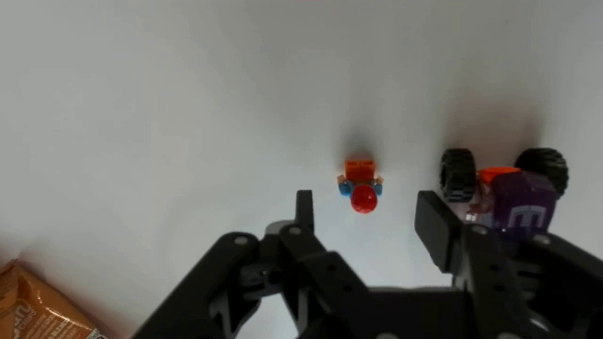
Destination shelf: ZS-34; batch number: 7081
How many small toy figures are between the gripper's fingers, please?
Just one.
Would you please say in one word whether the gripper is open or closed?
Open
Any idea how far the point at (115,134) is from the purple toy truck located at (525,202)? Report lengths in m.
0.204 meters
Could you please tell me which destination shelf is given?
Shelf ZS-34
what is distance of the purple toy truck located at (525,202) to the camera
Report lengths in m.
0.147 meters
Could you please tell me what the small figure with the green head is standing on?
Its head is red, not green; it's on a pale surface.
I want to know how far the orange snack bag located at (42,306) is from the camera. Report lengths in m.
0.227 meters
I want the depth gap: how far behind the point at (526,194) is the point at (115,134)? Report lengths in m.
0.042 meters
